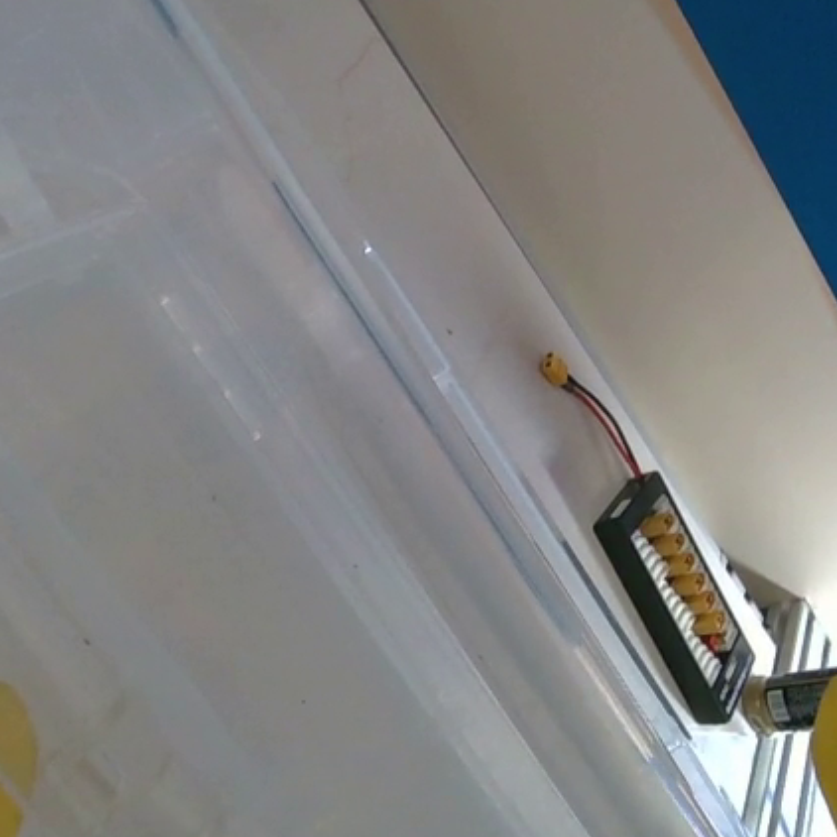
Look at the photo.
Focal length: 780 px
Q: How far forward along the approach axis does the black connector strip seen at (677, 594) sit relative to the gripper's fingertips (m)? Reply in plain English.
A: Counting only the direction the gripper points, the black connector strip seen at (677, 594) is ahead of the jaw tips by 0.310 m.
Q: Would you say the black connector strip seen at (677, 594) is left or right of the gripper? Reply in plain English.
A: Compared with the jaws, the black connector strip seen at (677, 594) is off to the right.
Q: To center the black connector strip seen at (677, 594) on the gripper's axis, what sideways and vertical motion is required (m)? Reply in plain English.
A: Aligning the claw with the black connector strip seen at (677, 594) in the gripper's frame takes 0.157 m to the right and 0.219 m down.
